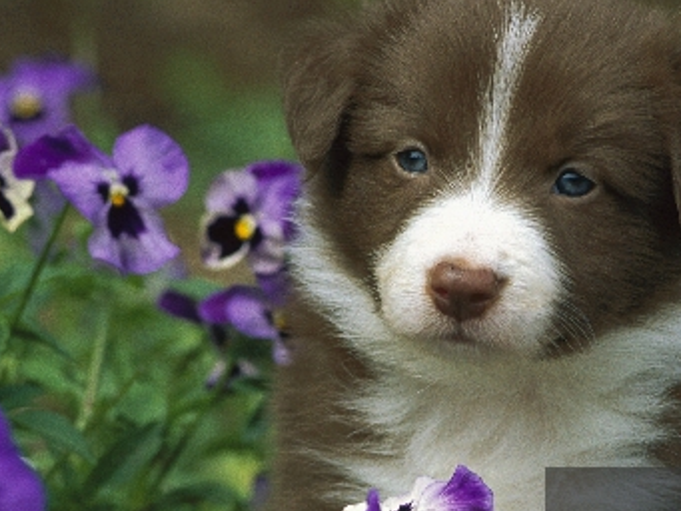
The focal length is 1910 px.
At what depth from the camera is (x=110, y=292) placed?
3.79m

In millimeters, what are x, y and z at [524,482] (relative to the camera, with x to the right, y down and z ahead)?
(295, 365, 3054)

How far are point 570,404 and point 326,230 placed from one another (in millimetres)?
520

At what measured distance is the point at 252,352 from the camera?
3559 millimetres

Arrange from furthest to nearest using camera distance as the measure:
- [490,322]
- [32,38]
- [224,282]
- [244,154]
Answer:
[32,38] → [244,154] → [224,282] → [490,322]

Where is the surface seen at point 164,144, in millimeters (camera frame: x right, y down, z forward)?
(-285, -179, 3145)

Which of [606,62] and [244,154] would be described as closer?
[606,62]

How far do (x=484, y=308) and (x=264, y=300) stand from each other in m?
0.74

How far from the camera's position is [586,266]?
2996 millimetres

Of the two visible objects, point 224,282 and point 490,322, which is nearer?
point 490,322

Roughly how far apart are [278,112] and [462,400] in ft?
14.5

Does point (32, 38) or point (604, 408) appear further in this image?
point (32, 38)

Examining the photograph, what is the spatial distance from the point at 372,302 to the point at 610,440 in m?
0.46

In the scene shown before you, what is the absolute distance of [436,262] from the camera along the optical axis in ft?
9.23

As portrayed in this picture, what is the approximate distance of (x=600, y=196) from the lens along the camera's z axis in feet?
9.93

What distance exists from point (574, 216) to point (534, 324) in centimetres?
22

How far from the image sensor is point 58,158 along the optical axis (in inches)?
122

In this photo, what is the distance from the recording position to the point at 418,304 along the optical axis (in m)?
2.85

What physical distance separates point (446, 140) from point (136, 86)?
522 centimetres

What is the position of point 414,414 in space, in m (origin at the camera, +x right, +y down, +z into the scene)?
(0.12, 0.26, 3.17)

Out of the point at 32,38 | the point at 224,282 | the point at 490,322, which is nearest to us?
the point at 490,322

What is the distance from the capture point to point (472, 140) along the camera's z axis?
118 inches

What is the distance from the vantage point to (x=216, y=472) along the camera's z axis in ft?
14.5
